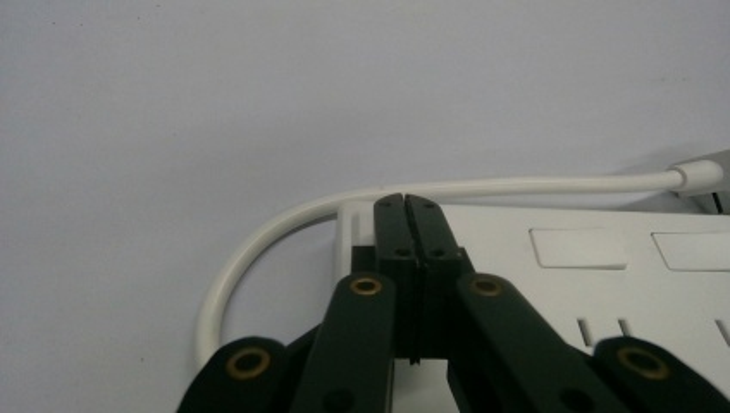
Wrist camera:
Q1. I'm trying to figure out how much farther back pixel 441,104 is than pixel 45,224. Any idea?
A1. Around 5.6 cm, I think.

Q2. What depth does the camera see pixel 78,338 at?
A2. It's 11.4 cm away.

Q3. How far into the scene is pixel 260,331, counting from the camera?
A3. Its depth is about 12.1 cm.

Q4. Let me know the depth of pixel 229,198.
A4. The camera is 14.7 cm from pixel 229,198.

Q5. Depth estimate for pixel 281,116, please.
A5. Pixel 281,116 sits about 17.3 cm away.

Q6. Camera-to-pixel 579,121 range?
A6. About 19.2 cm from the camera.

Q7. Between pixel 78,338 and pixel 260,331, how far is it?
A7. Approximately 5.5 cm.

